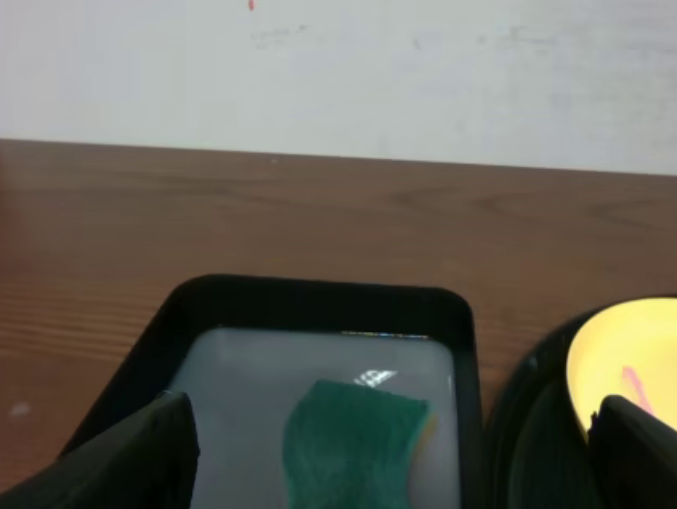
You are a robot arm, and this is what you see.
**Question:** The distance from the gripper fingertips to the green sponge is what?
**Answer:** approximately 17.0 centimeters

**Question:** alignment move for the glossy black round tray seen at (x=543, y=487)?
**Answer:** right: 7.4 centimeters and down: 15.5 centimeters

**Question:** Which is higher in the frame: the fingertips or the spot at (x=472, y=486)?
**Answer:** the fingertips

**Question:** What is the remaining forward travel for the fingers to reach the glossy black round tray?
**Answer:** approximately 10.7 centimeters

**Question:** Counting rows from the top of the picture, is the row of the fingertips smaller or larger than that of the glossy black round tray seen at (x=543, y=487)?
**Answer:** smaller

